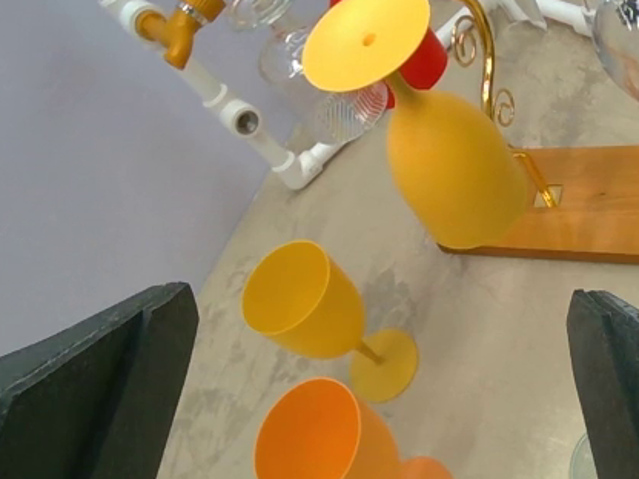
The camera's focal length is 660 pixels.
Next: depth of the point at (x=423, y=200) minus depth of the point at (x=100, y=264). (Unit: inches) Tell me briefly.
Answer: Estimated -14.0 in.
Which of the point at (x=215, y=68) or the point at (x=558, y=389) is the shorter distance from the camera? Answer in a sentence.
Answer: It's the point at (x=558, y=389).
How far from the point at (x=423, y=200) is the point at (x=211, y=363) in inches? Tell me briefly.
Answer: About 17.3 in.
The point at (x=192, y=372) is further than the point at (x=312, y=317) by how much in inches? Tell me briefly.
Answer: Roughly 10.9 in farther from the camera.
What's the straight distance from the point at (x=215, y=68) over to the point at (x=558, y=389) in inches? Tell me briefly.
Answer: Close to 22.6 in.
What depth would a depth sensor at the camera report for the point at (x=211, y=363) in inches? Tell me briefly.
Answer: Roughly 30.5 in from the viewpoint.
